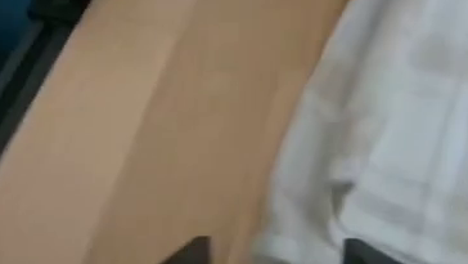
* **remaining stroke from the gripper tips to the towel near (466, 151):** 5.4 centimeters
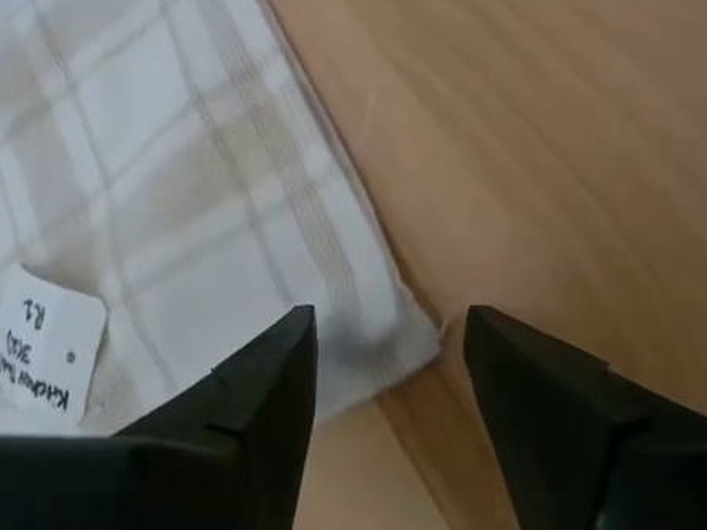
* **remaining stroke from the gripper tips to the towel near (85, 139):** 6.4 centimeters
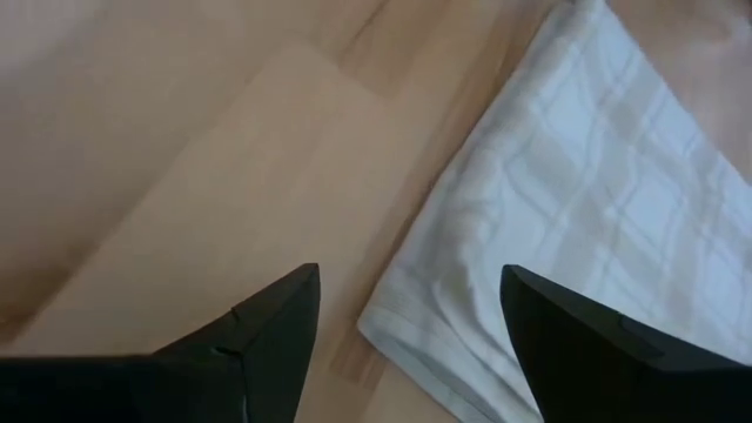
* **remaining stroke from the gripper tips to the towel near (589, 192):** 8.9 centimeters
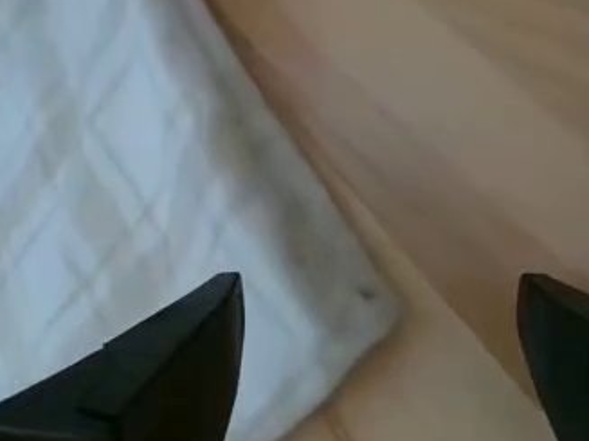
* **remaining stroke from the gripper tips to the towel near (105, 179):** 10.6 centimeters
